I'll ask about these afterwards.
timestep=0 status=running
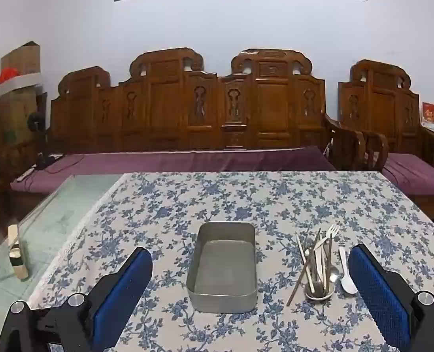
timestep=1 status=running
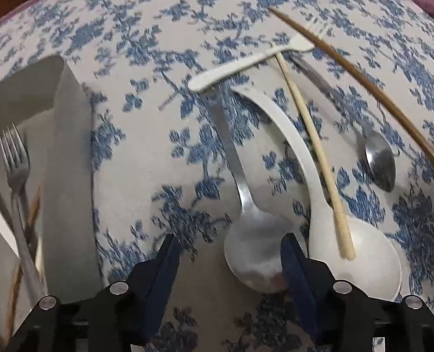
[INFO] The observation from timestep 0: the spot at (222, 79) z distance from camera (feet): 4.8
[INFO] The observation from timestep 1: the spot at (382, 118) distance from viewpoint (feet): 0.6
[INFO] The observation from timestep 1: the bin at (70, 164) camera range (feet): 0.4
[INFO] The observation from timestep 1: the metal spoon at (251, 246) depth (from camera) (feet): 0.4
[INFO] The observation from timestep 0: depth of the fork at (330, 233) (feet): 1.8
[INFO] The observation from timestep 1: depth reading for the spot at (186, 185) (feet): 0.5
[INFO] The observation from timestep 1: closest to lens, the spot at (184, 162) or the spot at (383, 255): spot at (383, 255)
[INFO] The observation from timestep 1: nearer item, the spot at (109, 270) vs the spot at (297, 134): spot at (109, 270)
